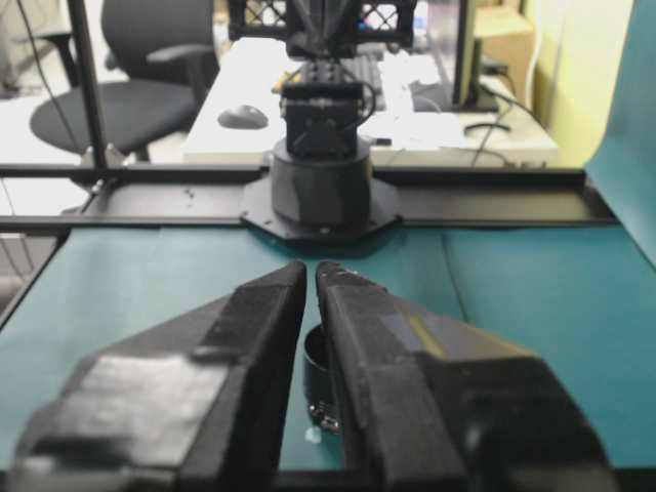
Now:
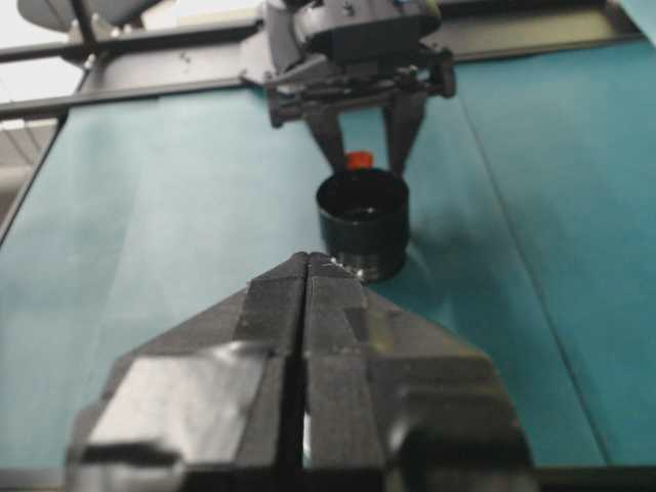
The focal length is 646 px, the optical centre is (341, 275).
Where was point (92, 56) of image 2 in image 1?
[100, 182]
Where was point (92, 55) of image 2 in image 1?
[101, 181]
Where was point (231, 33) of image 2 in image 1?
[236, 176]
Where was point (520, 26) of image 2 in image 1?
[506, 199]
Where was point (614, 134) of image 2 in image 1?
[592, 311]
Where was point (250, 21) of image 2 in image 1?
[255, 166]
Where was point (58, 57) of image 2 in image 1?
[67, 179]
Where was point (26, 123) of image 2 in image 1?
[24, 237]
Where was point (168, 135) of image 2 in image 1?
[165, 266]
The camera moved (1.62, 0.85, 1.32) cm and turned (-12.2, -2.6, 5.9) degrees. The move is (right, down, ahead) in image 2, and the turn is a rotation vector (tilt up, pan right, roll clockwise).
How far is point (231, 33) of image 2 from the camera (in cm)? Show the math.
Same point in image 1: (236, 176)
Lens distortion: small
Corrected for the turn = (236, 176) rotated by (12.2, 2.6, -5.9) degrees = (244, 40)
Parallax in x = 244 − 231 = 13 px
Pixels from centre = 244 − 341 = -97 px
Depth = (focal length × move right − pixels from centre × move ahead) ÷ parallax = (646 × 1.62 − (-97) × 1.32) ÷ 13 = (1046.52 − (-128.04)) ÷ 13 = 1174.56 ÷ 13 = 90.4 cm
